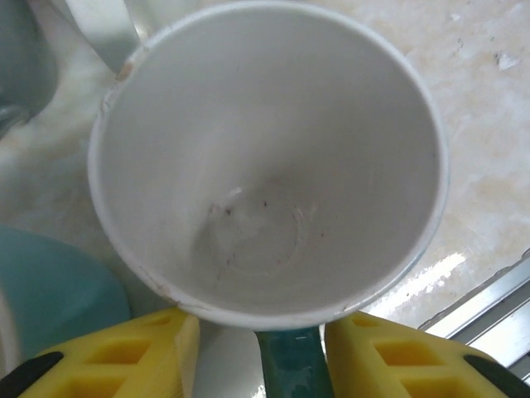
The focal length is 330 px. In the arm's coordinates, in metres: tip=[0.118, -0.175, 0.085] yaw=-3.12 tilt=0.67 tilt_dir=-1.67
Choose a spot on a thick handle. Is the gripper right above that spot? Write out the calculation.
Thick handle: at (103, 21)
Spot straight below the gripper: (262, 320)
Error right in the picture ≈ -0.047 m
Error up in the picture ≈ 0.083 m
Picture right, in the arm's axes = (cos(yaw), sin(yaw)) = (cos(-3.12), sin(-3.12)) = (-1.000, -0.022)
Picture up, in the arm's axes = (-sin(yaw), cos(yaw)) = (0.022, -1.000)
Move = error right · picture right + error up · picture up = -0.047 · (-1.000, -0.022) + 0.083 · (0.022, -1.000) = (0.049, -0.082) m
New position = tip + move = (0.118, -0.175) + (0.049, -0.082) = (0.167, -0.257) m
Distance to move = √(0.049² + (-0.082)²) = 0.096 m
Lined up (within 0.02 m)? 0.096 ≥ 0.02, so no
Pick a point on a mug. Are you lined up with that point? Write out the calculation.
Mug: at (269, 170)
Spot straight below the gripper: (262, 320)
Error right in the picture ≈ 0.007 m
Error up in the picture ≈ 0.059 m
Picture right, in the arm's axes = (cos(yaw), sin(yaw)) = (cos(-3.12), sin(-3.12)) = (-1.000, -0.022)
Picture up, in the arm's axes = (-sin(yaw), cos(yaw)) = (0.022, -1.000)
Move = error right · picture right + error up · picture up = 0.007 · (-1.000, -0.022) + 0.059 · (0.022, -1.000) = (-0.006, -0.059) m
New position = tip + move = (0.118, -0.175) + (-0.006, -0.059) = (0.112, -0.234) m
Distance to move = √((-0.006)² + (-0.059)²) = 0.059 m
Lined up (within 0.02 m)? 0.059 ≥ 0.02, so no
